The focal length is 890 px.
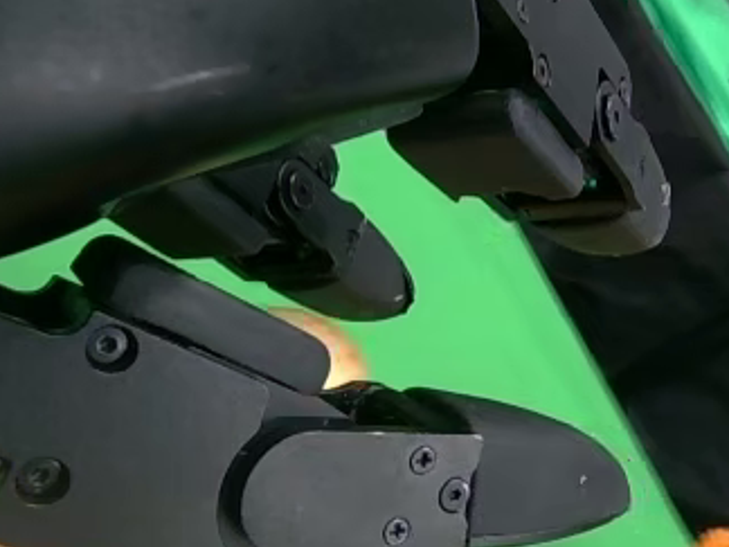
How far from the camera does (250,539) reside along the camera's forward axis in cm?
9.0

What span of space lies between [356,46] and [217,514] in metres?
0.048

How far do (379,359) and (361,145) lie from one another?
13.5 cm

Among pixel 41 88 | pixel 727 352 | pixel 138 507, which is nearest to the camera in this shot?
pixel 41 88

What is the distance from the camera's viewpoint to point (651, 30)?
2.513ft

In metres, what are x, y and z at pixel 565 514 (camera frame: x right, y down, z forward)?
(0.027, 0.032, 0.115)

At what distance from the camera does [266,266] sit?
0.148m

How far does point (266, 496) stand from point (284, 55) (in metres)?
0.044

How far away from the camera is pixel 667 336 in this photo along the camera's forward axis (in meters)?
0.813

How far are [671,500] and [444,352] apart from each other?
0.504 metres

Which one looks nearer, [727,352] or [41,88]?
[41,88]

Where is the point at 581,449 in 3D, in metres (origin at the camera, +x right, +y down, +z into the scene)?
(0.030, 0.024, 0.118)

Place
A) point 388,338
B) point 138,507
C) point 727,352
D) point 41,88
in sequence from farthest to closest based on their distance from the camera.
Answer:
point 727,352, point 388,338, point 138,507, point 41,88

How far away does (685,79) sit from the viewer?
766 mm

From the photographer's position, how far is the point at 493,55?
115mm

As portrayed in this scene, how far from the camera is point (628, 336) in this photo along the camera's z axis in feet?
2.738

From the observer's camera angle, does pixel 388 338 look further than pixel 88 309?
Yes

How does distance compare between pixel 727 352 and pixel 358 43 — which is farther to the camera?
pixel 727 352

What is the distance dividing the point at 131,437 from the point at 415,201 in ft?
1.335

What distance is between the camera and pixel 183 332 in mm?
92

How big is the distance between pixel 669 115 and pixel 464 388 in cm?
45.4

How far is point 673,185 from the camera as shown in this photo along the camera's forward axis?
0.783 m

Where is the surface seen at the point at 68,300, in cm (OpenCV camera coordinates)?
(-2.8, 0.3, 8.9)
